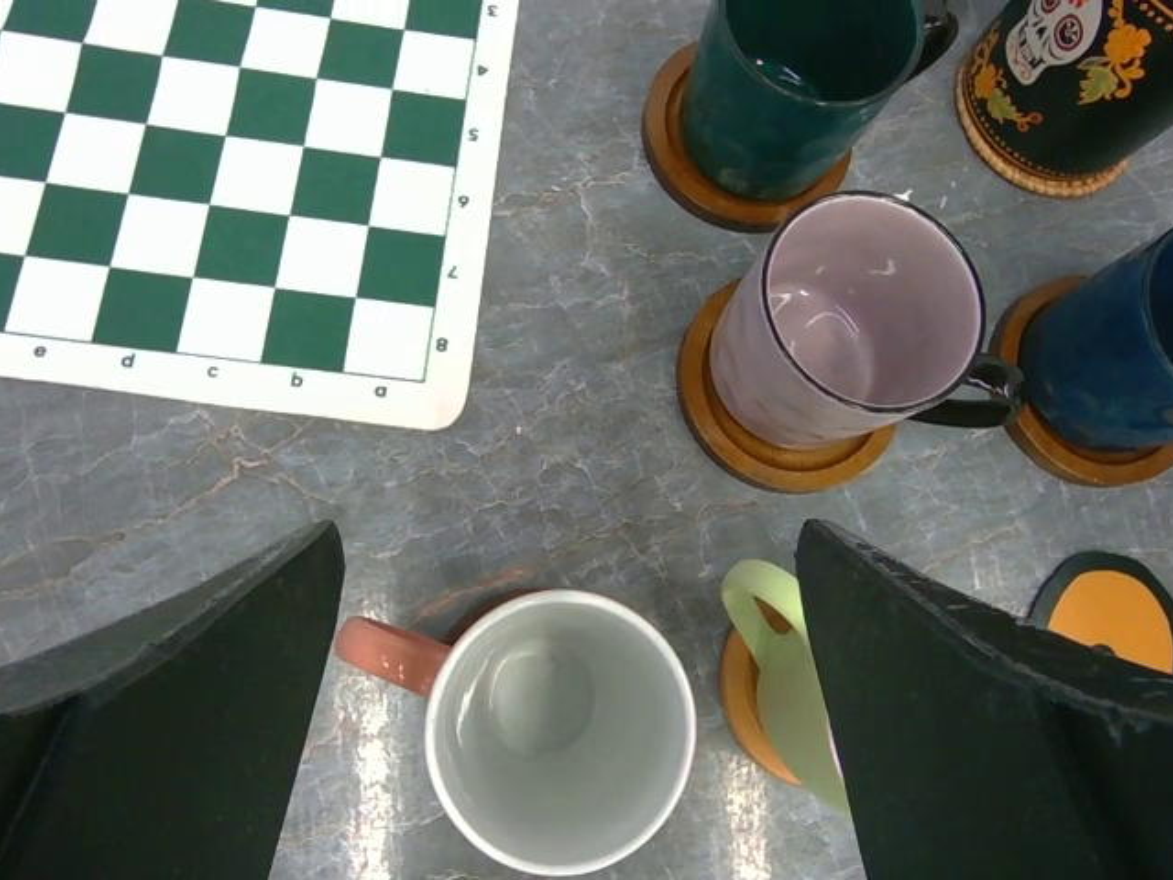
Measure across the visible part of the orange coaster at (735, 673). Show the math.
Physical size: about 5.8 cm
Edge pixels: (724, 643), (772, 774)
Size in the image = sqrt((772 - 724)^2 + (774 - 643)^2) = 140 px
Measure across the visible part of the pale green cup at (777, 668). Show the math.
Physical size: about 8.2 cm
Edge pixels: (753, 560), (805, 787)
Size in the image = sqrt((805 - 753)^2 + (787 - 560)^2) = 233 px
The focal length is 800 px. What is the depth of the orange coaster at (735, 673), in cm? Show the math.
Distance = focal length * physical size / size in the image = 800 * 5.8 / 140 = 33.1 cm
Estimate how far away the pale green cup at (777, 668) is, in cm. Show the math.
Distance = focal length * physical size / size in the image = 800 * 8.2 / 233 = 28.2 cm
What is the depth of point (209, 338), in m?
0.357
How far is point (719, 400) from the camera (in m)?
0.365
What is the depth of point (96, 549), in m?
0.333
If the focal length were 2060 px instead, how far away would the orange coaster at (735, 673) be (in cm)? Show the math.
Distance = focal length * physical size / size in the image = 2060 * 5.8 / 140 = 85.3 cm
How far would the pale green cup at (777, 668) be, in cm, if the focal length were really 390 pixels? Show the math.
Distance = focal length * physical size / size in the image = 390 * 8.2 / 233 = 13.7 cm
